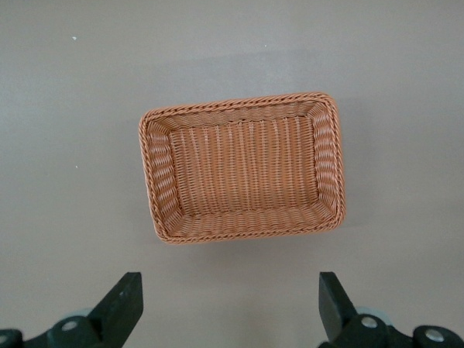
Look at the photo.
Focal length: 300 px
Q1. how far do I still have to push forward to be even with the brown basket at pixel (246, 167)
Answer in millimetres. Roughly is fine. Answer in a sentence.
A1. Along the gripper's pointing direction, the brown basket lies ahead of the fingertips by 418 mm.

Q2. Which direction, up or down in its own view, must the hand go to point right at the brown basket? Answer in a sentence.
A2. To point right at the brown basket, the image-frame shift for the gripper is up.

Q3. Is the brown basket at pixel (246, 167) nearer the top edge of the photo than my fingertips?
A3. Yes.

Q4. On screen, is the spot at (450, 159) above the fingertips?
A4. Yes.

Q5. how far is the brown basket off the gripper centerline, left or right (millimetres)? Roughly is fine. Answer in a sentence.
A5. The side offset from the fingertips to the brown basket works out to 3 mm to the right.

